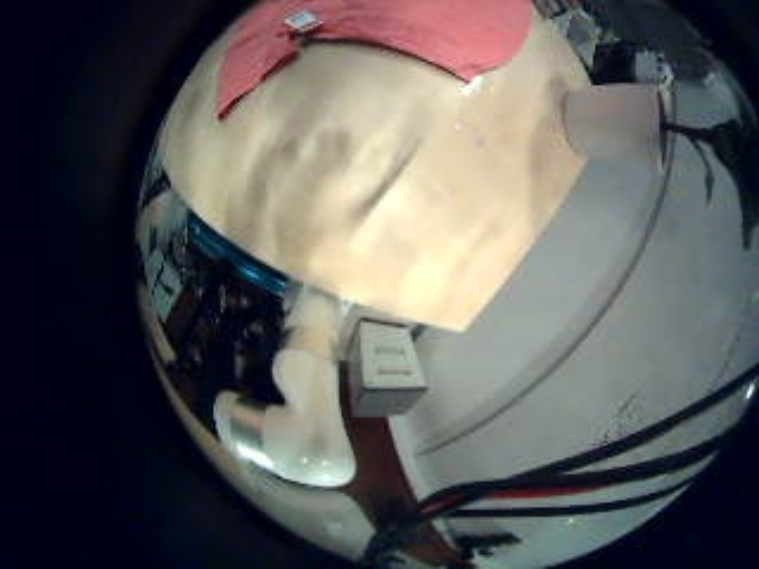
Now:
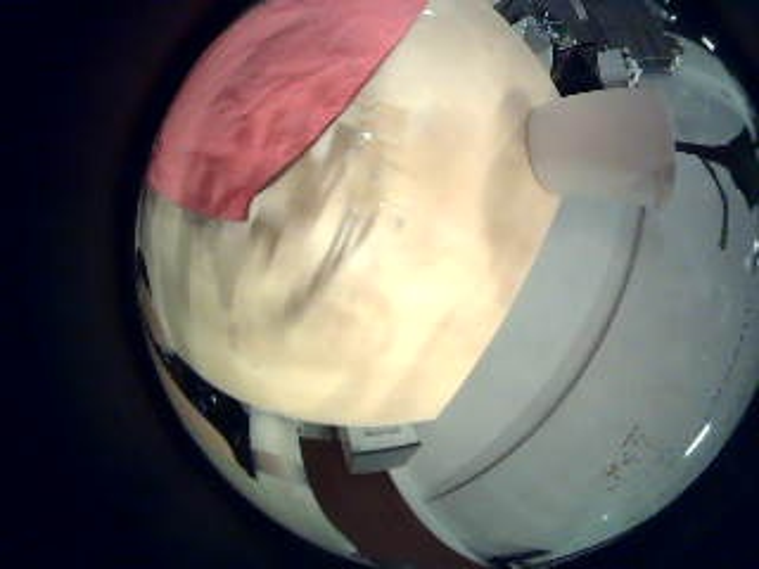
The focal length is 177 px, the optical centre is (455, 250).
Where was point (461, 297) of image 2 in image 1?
[508, 208]
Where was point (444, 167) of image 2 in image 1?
[511, 116]
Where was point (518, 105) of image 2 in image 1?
[559, 87]
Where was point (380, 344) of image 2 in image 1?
[450, 226]
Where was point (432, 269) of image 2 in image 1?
[495, 178]
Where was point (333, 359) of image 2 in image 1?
[414, 229]
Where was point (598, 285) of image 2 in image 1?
[614, 256]
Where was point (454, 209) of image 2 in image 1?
[513, 143]
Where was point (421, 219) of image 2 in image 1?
[494, 143]
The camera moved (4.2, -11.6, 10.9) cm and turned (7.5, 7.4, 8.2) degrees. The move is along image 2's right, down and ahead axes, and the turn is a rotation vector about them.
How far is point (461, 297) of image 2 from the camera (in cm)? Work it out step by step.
Same point in image 1: (508, 208)
Lens distortion: small
Without the rotation = (508, 208) rotated by (-7.5, -7.4, -8.2) degrees = (478, 227)
Shift in y = 227 − 297 = -70 px
Pixels from centre = 227 − 250 = -23 px
Depth = (focal length × move down − pixels from centre × move ahead) / shift = (177 × (-11.6) − (-23) × 10.9) / (-70) = (-2053.2 − (-250.7)) / (-70) = -1802.5 / (-70) = 25.8 cm
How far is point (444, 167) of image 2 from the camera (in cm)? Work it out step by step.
Same point in image 1: (511, 116)
Lens distortion: too large to triangulate
Depth ≈ 18.6 cm
